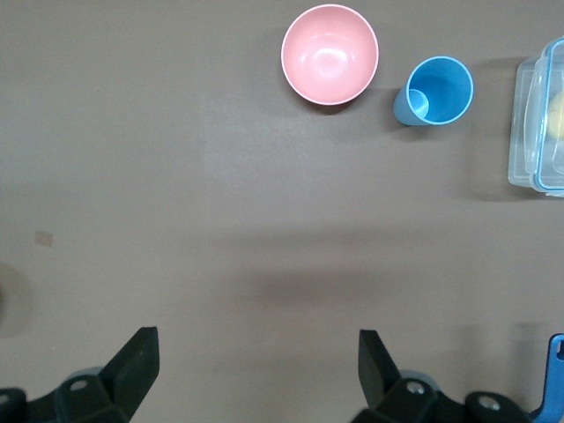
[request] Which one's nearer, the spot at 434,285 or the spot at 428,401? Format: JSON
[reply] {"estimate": "spot at 428,401"}
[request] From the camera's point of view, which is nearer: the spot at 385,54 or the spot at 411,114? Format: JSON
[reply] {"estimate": "spot at 411,114"}
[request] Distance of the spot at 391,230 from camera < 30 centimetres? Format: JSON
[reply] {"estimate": false}
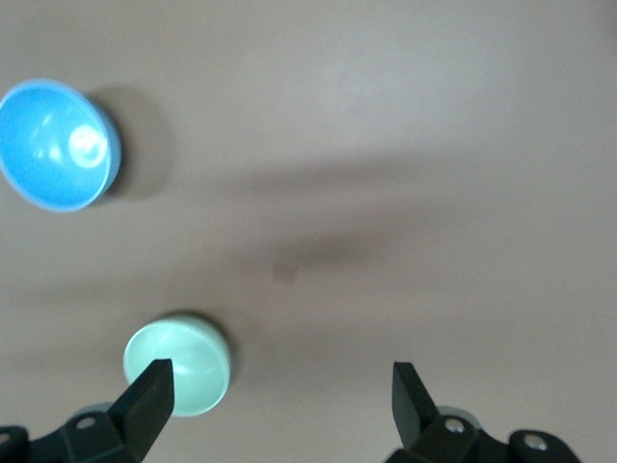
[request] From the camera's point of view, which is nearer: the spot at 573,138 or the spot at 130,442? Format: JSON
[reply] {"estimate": "spot at 130,442"}
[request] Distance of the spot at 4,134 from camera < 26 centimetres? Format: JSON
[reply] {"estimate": false}
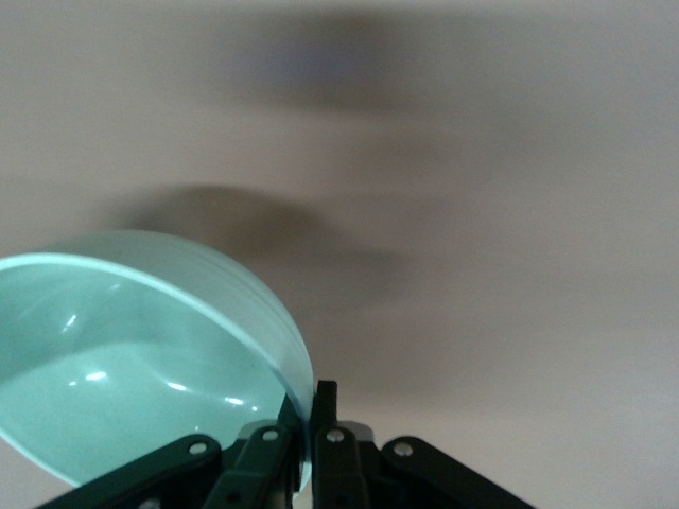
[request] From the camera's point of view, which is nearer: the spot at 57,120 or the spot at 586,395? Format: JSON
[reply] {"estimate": "spot at 57,120"}
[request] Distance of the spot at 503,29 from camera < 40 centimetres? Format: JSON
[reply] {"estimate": true}
